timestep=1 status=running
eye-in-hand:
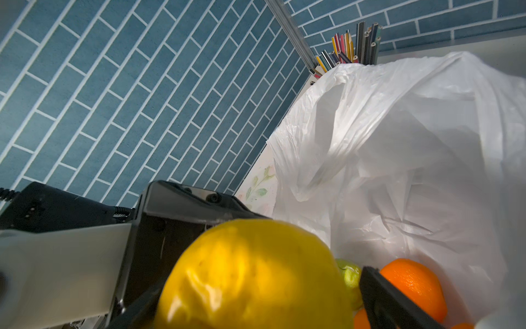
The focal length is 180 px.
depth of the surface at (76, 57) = 44 cm.
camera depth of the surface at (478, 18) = 37 cm.
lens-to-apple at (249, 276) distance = 6 cm.
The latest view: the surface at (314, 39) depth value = 66 cm.
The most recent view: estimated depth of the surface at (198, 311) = 6 cm.
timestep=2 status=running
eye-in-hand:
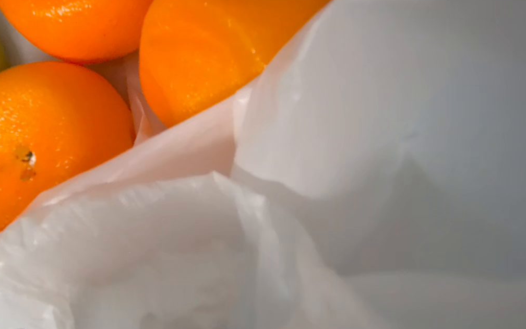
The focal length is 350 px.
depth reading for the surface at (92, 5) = 10 cm.
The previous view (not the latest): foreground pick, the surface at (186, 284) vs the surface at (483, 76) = The surface at (186, 284).
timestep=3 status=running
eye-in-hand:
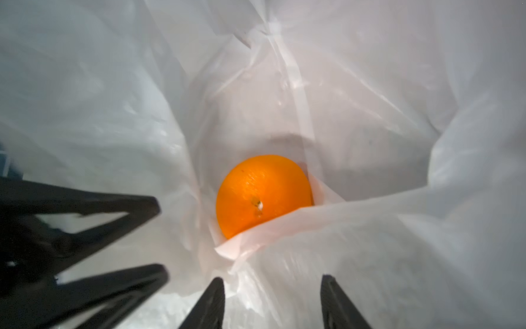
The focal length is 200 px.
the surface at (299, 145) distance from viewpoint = 18 cm.
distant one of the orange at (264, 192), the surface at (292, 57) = The surface at (292, 57).
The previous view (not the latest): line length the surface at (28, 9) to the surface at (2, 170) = 5 cm.
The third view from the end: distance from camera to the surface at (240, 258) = 6 cm.
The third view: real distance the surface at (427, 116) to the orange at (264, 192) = 13 cm.
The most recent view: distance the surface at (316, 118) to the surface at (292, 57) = 6 cm.
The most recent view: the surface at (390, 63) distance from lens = 15 cm.
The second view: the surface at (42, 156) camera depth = 11 cm.
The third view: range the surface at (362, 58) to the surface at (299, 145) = 8 cm.
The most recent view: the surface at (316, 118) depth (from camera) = 17 cm.
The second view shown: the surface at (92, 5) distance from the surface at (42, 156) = 5 cm.
